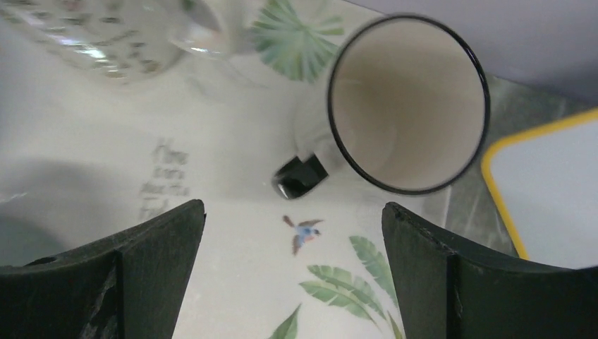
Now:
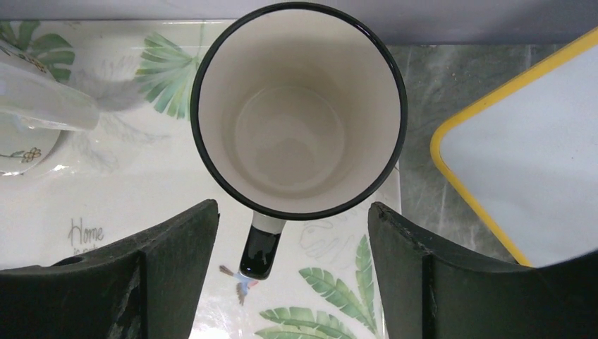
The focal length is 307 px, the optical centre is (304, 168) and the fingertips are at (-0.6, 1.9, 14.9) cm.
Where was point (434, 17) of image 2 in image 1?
[507, 53]
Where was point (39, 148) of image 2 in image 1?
[160, 63]
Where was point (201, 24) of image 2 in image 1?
out of view
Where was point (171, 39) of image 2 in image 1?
[292, 4]
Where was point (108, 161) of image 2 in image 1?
[209, 94]
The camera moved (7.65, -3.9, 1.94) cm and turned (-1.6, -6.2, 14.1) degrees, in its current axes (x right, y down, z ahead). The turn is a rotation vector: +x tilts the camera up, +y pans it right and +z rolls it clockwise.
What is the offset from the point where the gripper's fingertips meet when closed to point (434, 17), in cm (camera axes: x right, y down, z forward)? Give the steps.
Match in image 1: (507, 53)
Lens distortion: small
Without the rotation = (507, 53) rotated by (1.6, 6.2, -14.1) degrees = (522, -21)
Shift in x = 522 - 434 = 88 px
Pixels from centre = 522 - 304 = 218 px
Depth = (focal length * move right - pixels from centre * move ahead) / shift = (307 * 7.65 - 218 * 1.94) / 88 = (2348.55 - 422.92) / 88 = 1925.63 / 88 = 21.9 cm
Right of the camera = (x - centre x) * depth / focal length = (434 - 304) * 21.9 / 307 = 9.3 cm
Down from the camera = (y - centre y) * depth / focal length = (17 - 168) * 21.9 / 307 = -10.8 cm
From the fingertips = (right, down, depth) - fingertips = (9.3, -10.8, 21.9) - (-0.6, 1.9, 14.9) = (9.9, -12.7, 7.0) cm
Between the fingers? no
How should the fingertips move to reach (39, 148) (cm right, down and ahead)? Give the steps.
Match in image 1: (160, 63)
Lens distortion: small
Without the rotation = (160, 63) rotated by (1.6, 6.2, -14.1) degrees = (176, 92)
Shift in x = 176 - 39 = 137 px
Pixels from centre = 176 - 304 = -128 px
Depth = (focal length * move right - pixels from centre * move ahead) / shift = (307 * 7.65 - (-128) * 1.94) / 137 = (2348.55 - (-248.32)) / 137 = 2596.87 / 137 = 19.0 cm
Right of the camera ~ -16.7 cm
Down from the camera ~ -1.2 cm
From the fingertips = (right, down, depth) - fingertips = (-16.7, -1.2, 19.0) - (-0.6, 1.9, 14.9) = (-16.1, -3.1, 4.1) cm
Between the fingers? no
